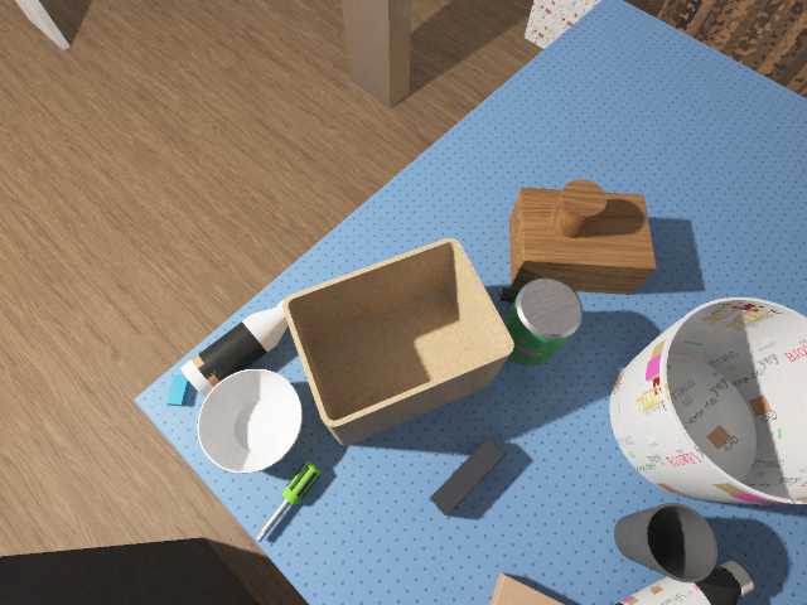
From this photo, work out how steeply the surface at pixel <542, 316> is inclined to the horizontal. About 0°.
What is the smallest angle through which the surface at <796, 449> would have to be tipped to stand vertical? About 4°.
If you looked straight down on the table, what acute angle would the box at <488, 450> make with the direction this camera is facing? About 45°.
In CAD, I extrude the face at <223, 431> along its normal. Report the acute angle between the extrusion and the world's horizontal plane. About 45°.
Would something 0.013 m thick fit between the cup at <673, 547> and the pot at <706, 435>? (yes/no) Yes.
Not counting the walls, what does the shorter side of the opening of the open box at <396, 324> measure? About 0.138 m.
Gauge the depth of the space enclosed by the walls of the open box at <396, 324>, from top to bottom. About 0.125 m.
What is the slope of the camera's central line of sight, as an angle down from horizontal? About 66°.
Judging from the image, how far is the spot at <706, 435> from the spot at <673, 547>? About 0.151 m.
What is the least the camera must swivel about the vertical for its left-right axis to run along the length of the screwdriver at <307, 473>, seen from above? About 54°.
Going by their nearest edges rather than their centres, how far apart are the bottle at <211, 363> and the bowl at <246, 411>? About 0.010 m.
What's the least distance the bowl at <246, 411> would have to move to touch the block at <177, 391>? About 0.049 m.
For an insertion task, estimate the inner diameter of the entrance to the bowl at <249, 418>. About 0.112 m.
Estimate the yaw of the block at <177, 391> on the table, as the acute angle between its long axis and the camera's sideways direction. About 86°.
